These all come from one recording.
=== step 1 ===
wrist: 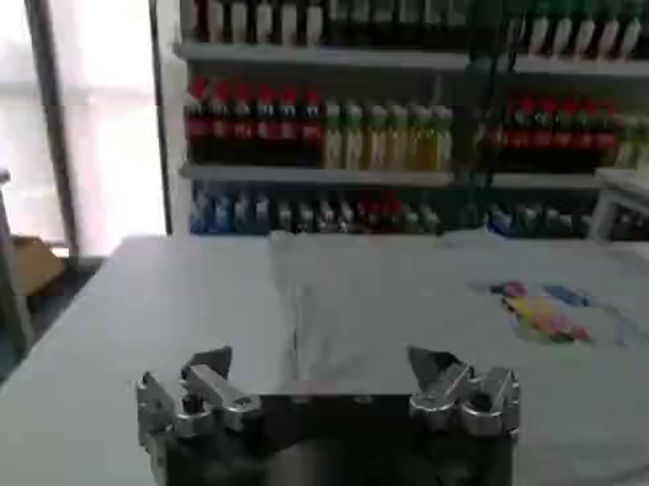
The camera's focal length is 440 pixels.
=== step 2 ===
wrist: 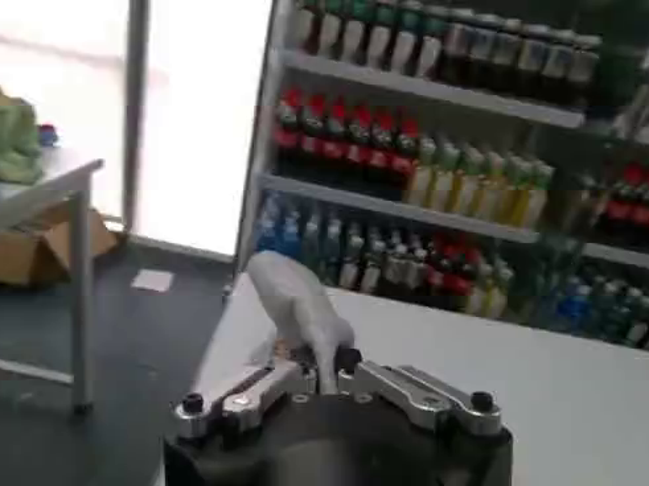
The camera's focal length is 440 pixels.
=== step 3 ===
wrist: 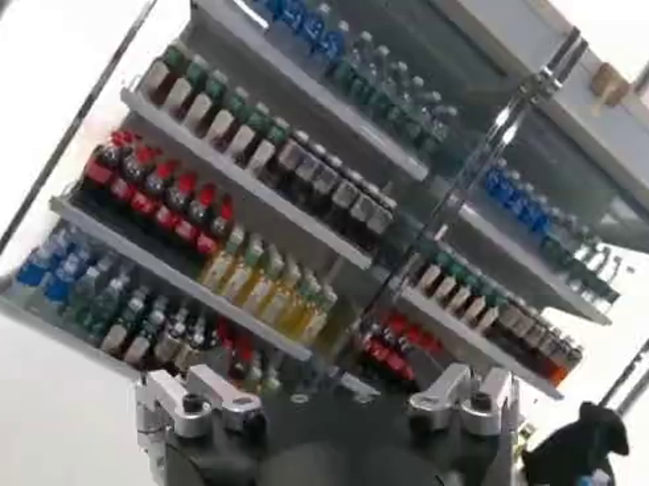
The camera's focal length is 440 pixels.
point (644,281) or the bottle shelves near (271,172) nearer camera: the bottle shelves near (271,172)
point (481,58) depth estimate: 134 cm
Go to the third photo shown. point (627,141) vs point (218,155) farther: point (627,141)
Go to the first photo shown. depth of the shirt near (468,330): 48 cm
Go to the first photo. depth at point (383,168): 145 cm
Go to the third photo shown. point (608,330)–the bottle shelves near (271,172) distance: 215 cm
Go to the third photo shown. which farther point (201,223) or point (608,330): point (608,330)
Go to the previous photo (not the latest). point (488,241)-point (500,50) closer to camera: point (500,50)
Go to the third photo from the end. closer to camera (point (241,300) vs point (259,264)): point (241,300)
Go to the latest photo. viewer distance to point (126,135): 128 cm
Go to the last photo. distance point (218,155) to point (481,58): 84 cm
